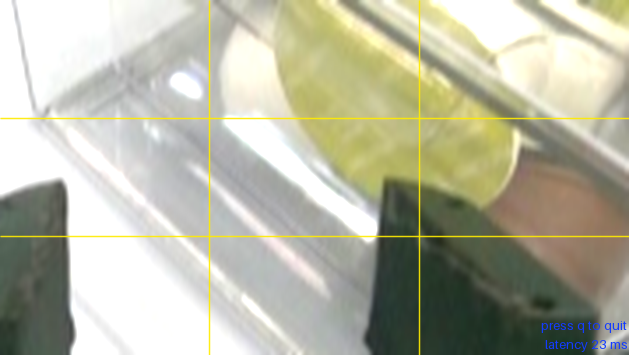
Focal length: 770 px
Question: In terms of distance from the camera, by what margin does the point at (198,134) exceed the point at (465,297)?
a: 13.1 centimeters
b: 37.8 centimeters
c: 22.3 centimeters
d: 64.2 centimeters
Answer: a

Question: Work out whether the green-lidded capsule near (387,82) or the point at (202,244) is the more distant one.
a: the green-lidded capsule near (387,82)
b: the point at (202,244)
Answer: b

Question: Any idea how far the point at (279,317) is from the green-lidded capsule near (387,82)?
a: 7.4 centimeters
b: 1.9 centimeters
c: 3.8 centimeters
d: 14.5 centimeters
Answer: a

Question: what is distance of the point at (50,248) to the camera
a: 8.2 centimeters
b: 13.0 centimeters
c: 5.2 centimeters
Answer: a

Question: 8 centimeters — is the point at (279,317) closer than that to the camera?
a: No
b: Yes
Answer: a

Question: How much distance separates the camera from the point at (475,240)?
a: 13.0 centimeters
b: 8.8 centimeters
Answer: b

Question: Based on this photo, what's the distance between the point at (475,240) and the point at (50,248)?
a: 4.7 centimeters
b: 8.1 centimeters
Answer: a

